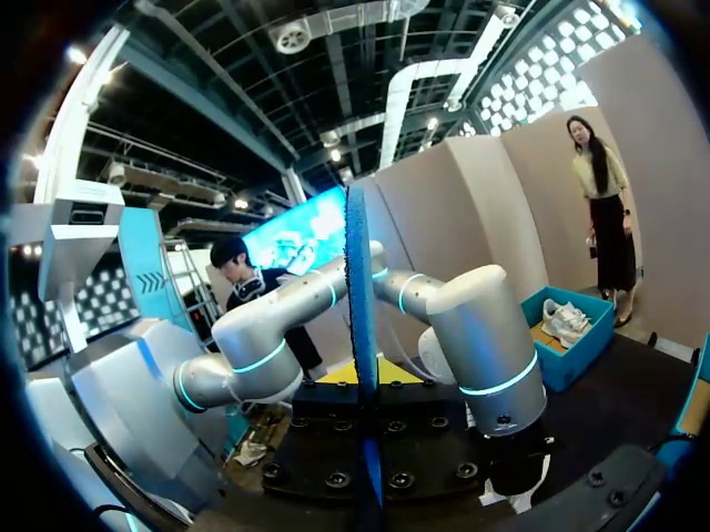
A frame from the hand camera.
The scene depth at pixel (550, 194) is 158 centimeters.
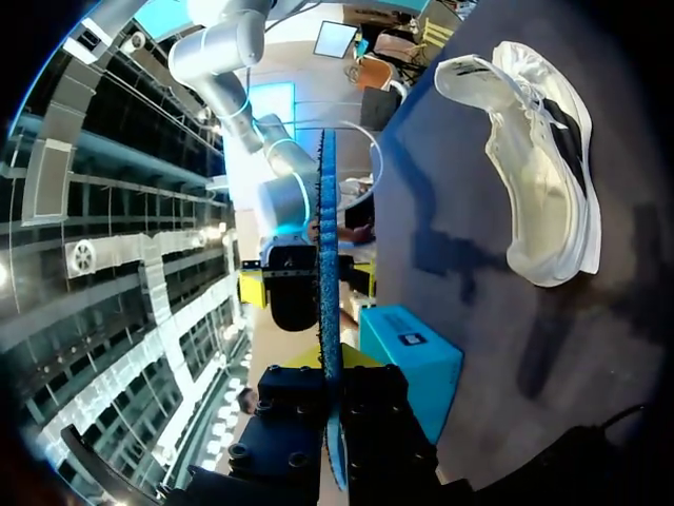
The scene depth at the insole at (324, 306) is 8 centimeters.
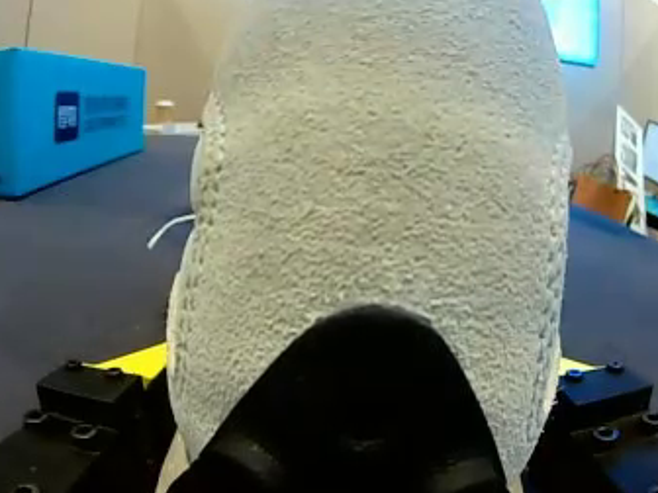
The scene depth at the shoe at (378, 141) is 6 centimeters.
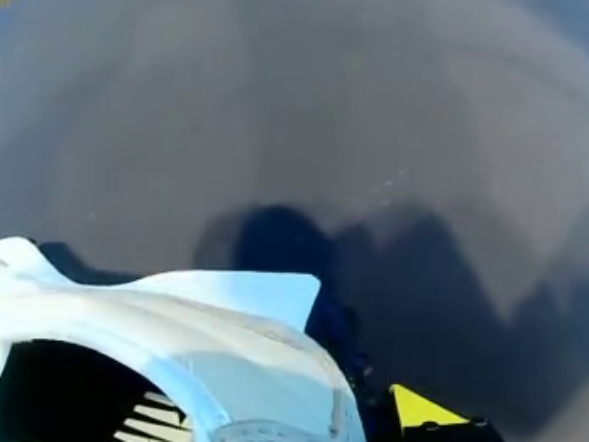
The scene depth at pixel (420, 332) is 17 centimeters.
